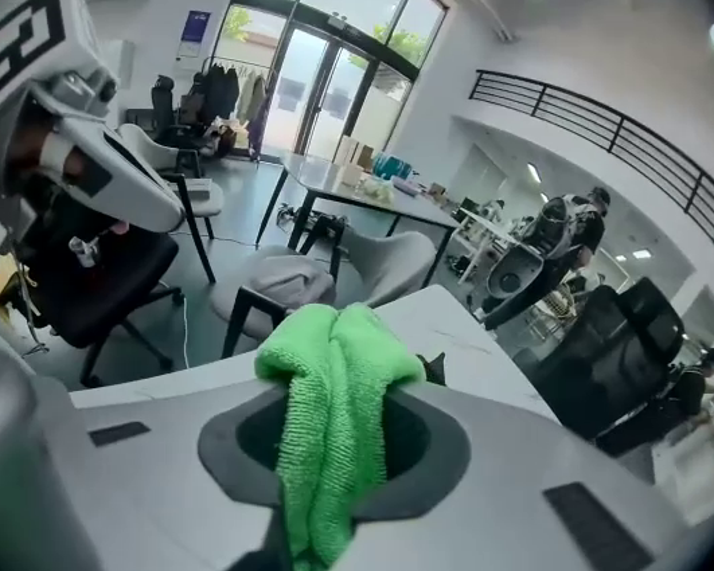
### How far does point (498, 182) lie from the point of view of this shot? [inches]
164.5

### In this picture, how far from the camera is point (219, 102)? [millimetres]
1705

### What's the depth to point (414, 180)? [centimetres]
400.9

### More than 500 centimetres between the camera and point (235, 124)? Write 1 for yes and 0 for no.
0

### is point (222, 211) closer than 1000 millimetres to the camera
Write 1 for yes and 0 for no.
0

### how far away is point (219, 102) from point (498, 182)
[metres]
5.920

